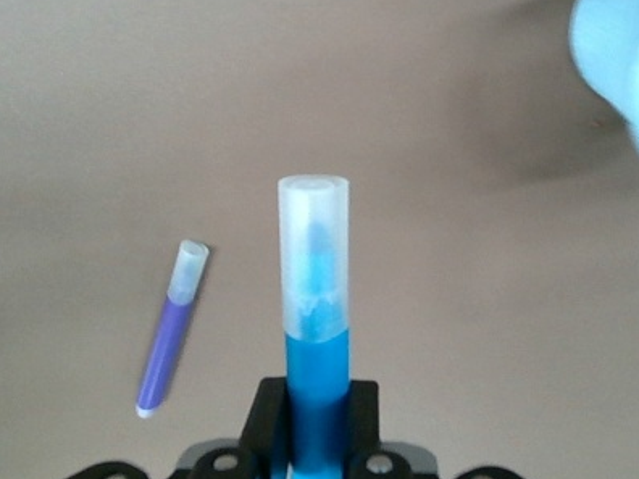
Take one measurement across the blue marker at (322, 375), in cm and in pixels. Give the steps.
Actual span ≈ 1.4 cm
Edges: (287, 375), (349, 375)
Apparent span = 349 - 287 = 62 px
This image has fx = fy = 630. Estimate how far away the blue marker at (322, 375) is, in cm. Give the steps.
Depth = focal length · actual span / apparent span = 630 · 1.4 / 62 = 14.2 cm
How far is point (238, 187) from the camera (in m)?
0.340
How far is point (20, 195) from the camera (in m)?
0.350
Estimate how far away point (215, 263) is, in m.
0.362
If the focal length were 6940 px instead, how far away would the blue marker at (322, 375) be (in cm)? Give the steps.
Depth = focal length · actual span / apparent span = 6940 · 1.4 / 62 = 156.7 cm
